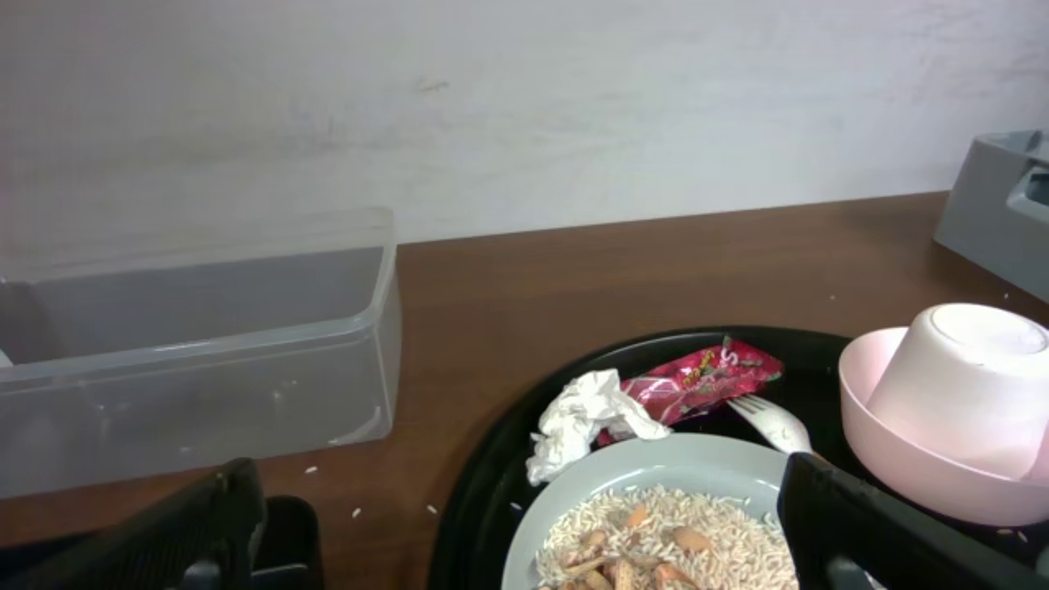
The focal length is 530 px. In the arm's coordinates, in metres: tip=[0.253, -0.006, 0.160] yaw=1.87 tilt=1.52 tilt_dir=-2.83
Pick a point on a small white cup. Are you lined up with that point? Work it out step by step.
Small white cup: at (959, 399)
Where the gripper would land if lowered vertically: below the image
Gap right in the image ≈ 0.199 m
Gap up in the image ≈ 0.128 m
Image right, in the arm's axes = (cos(yaw), sin(yaw)) = (cos(1.87), sin(1.87)) = (-0.295, 0.956)
Image up, in the arm's axes = (-sin(yaw), cos(yaw)) = (-0.956, -0.295)
Move = gap right * image right + gap up * image up = 0.199 * (-0.295, 0.956) + 0.128 * (-0.956, -0.295) = (-0.181, 0.152) m
Target = tip + move = (0.253, -0.006) + (-0.181, 0.152) = (0.072, 0.146) m
Length of the move = sqrt((-0.181)^2 + 0.152^2) = 0.236 m
Lined up (within 0.02 m)? 0.236 >= 0.02, so no
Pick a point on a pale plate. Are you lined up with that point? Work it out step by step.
Pale plate: at (718, 466)
Where the gripper would land if lowered vertically: below the image
Gap right in the image ≈ 0.094 m
Gap up in the image ≈ 0.137 m
Image right, in the arm's axes = (cos(yaw), sin(yaw)) = (cos(1.87), sin(1.87)) = (-0.295, 0.956)
Image up, in the arm's axes = (-sin(yaw), cos(yaw)) = (-0.956, -0.295)
Move = gap right * image right + gap up * image up = 0.094 * (-0.295, 0.956) + 0.137 * (-0.956, -0.295) = (-0.159, 0.049) m
Target = tip + move = (0.253, -0.006) + (-0.159, 0.049) = (0.094, 0.043) m
Length of the move = sqrt((-0.159)^2 + 0.049^2) = 0.166 m
Lined up (within 0.02 m)? 0.166 >= 0.02, so no
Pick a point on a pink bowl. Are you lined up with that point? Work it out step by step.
Pink bowl: at (971, 494)
Where the gripper would land if lowered vertically: below the image
Gap right in the image ≈ 0.195 m
Gap up in the image ≈ 0.100 m
Image right, in the arm's axes = (cos(yaw), sin(yaw)) = (cos(1.87), sin(1.87)) = (-0.295, 0.956)
Image up, in the arm's axes = (-sin(yaw), cos(yaw)) = (-0.956, -0.295)
Move = gap right * image right + gap up * image up = 0.195 * (-0.295, 0.956) + 0.100 * (-0.956, -0.295) = (-0.153, 0.157) m
Target = tip + move = (0.253, -0.006) + (-0.153, 0.157) = (0.100, 0.151) m
Length of the move = sqrt((-0.153)^2 + 0.157^2) = 0.219 m
Lined up (within 0.02 m)? 0.219 >= 0.02, so no
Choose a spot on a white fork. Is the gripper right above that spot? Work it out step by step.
White fork: at (774, 420)
Where the gripper would land if lowered vertically: below the image
Gap right in the image ≈ 0.136 m
Gap up in the image ≈ 0.168 m
Image right, in the arm's axes = (cos(yaw), sin(yaw)) = (cos(1.87), sin(1.87)) = (-0.295, 0.956)
Image up, in the arm's axes = (-sin(yaw), cos(yaw)) = (-0.956, -0.295)
Move = gap right * image right + gap up * image up = 0.136 * (-0.295, 0.956) + 0.168 * (-0.956, -0.295) = (-0.201, 0.080) m
Target = tip + move = (0.253, -0.006) + (-0.201, 0.080) = (0.052, 0.074) m
Length of the move = sqrt((-0.201)^2 + 0.080^2) = 0.216 m
Lined up (within 0.02 m)? 0.216 >= 0.02, so no
